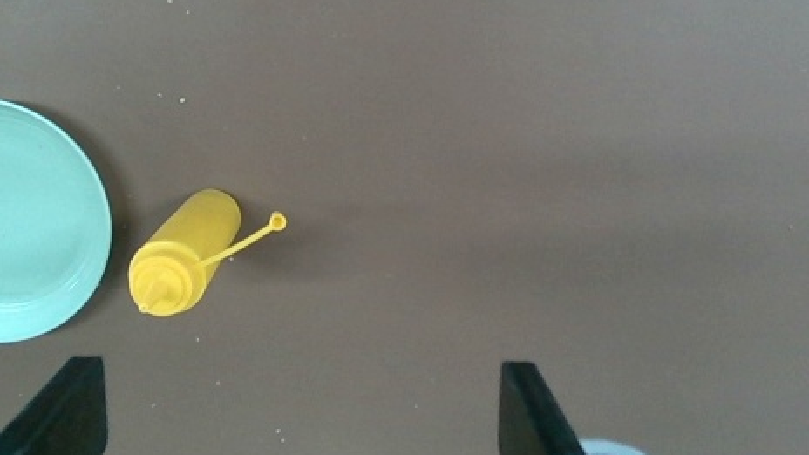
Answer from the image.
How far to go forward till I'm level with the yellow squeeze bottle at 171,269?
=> about 23.6 centimetres
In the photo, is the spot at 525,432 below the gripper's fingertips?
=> yep
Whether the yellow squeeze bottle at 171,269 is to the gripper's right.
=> nope
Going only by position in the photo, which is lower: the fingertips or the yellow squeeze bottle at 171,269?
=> the fingertips
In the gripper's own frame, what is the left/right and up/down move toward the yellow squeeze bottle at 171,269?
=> left 9.6 centimetres; down 5.0 centimetres
